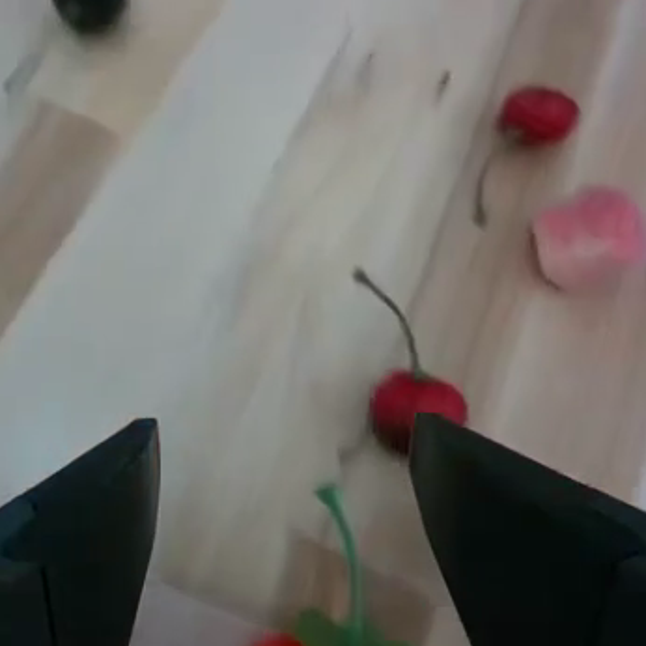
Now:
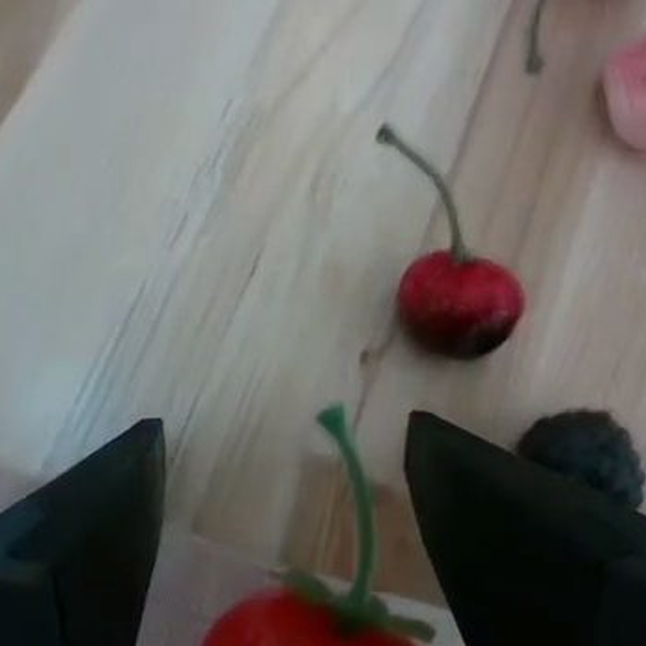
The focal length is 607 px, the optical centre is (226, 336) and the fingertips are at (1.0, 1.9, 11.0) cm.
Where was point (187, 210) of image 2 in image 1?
[200, 328]
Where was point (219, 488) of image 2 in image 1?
[220, 560]
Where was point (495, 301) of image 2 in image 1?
[445, 411]
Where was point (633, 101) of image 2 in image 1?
[556, 253]
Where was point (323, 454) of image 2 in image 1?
[308, 534]
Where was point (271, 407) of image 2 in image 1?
[265, 495]
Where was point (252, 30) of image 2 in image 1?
[256, 182]
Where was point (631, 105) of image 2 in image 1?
[555, 256]
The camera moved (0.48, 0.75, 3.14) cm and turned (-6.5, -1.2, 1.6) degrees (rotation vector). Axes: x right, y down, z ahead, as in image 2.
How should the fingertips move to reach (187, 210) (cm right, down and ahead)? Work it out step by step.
Same point in image 1: (200, 328)
Lens distortion: small
With the camera's turn undone = (200, 328) rotated by (6.5, 1.2, -1.6) degrees = (211, 259)
Disparity in y = 259 − 210 = 49 px
Pixels from centre = 259 − 336 = -77 px
Depth = (focal length × move down − pixels from centre × move ahead) / disparity = (607 × 0.75 − (-77) × 3.14) / 49 = (455.25 − (-241.78)) / 49 = 697.03 / 49 = 14.2 cm
Right of the camera = (x − centre x) × depth / focal length = (187 − 226) × 14.2 / 607 = -0.9 cm
Down from the camera = (y − centre y) × depth / focal length = (210 − 336) × 14.2 / 607 = -2.9 cm
From the fingertips = (right, down, depth) − fingertips = (-0.9, -2.9, 14.2) − (1.0, 1.9, 11.0) = (-1.9, -4.8, 3.2) cm
Is that point where the fingertips would close? no
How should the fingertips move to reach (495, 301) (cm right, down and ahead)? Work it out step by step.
Same point in image 1: (445, 411)
Lens distortion: small
With the camera's turn undone = (445, 411) rotated by (6.5, 1.2, -1.6) degrees = (459, 336)
Disparity in x = 459 − 495 = -36 px
Pixels from centre = 459 − 226 = 233 px
Depth = (focal length × move right − pixels from centre × move ahead) / disparity = (607 × 0.48 − 233 × 3.14) / (-36) = (291.36 − 731.62) / (-36) = -440.26 / (-36) = 12.2 cm
Right of the camera = (x − centre x) × depth / focal length = (495 − 226) × 12.2 / 607 = 5.4 cm
Down from the camera = (y − centre y) × depth / focal length = (301 − 336) × 12.2 / 607 = -0.7 cm
From the fingertips = (right, down, depth) − fingertips = (5.4, -0.7, 12.2) − (1.0, 1.9, 11.0) = (4.4, -2.6, 1.2) cm
Is that point where the fingertips would close? no
